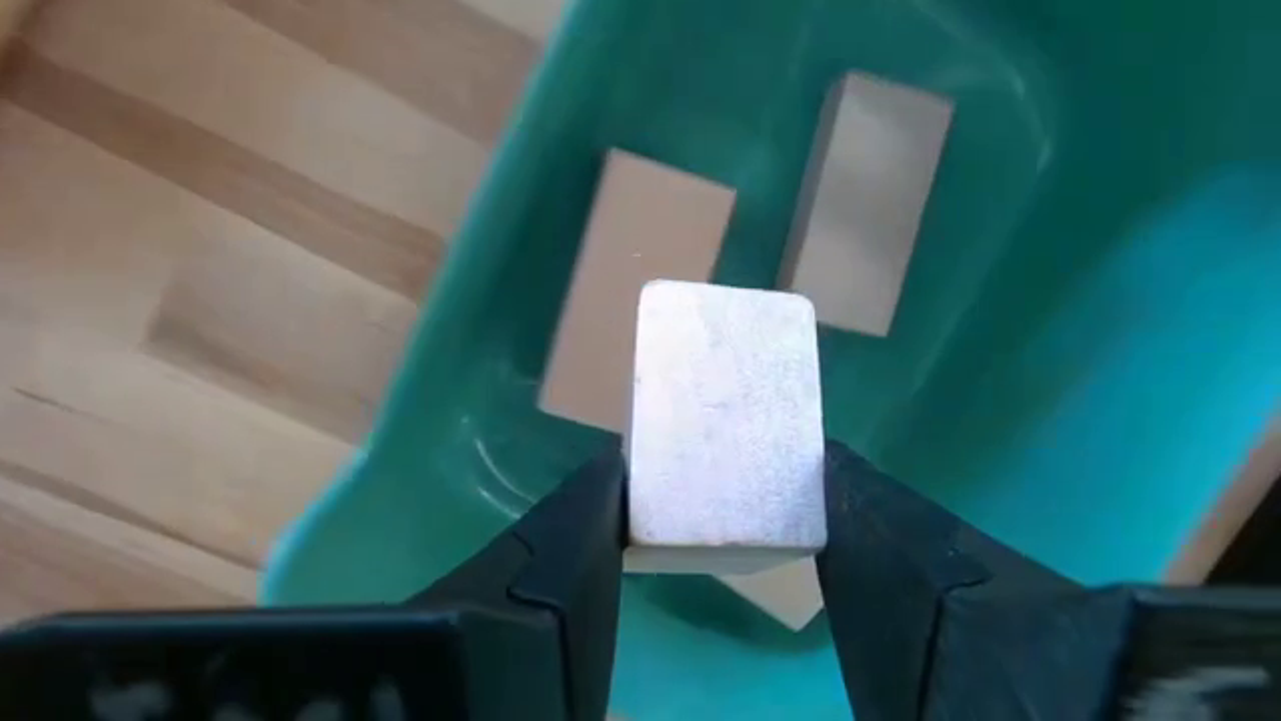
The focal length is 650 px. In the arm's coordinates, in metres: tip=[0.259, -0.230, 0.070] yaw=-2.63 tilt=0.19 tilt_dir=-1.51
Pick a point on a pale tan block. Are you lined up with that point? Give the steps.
Pale tan block: pixel (725, 411)
Going straight down, the gripper lands at: (713, 472)
Error right in the picture ≈ 0.001 m
Error up in the picture ≈ 0.012 m
Picture right, in the arm's axes = (cos(yaw), sin(yaw)) = (cos(-2.63), sin(-2.63)) = (-0.872, -0.490)
Picture up, in the arm's axes = (-sin(yaw), cos(yaw)) = (0.490, -0.872)
Move = error right × picture right + error up × picture up = 0.001 × (-0.872, -0.490) + 0.012 × (0.490, -0.872) = (0.005, -0.011) m
New position = tip + move = (0.259, -0.230) + (0.005, -0.011) = (0.264, -0.241) m
Length of the move = √(0.005² + (-0.011)²) = 0.012 m
Lined up (within 0.02 m)? 0.012 < 0.02, so yes
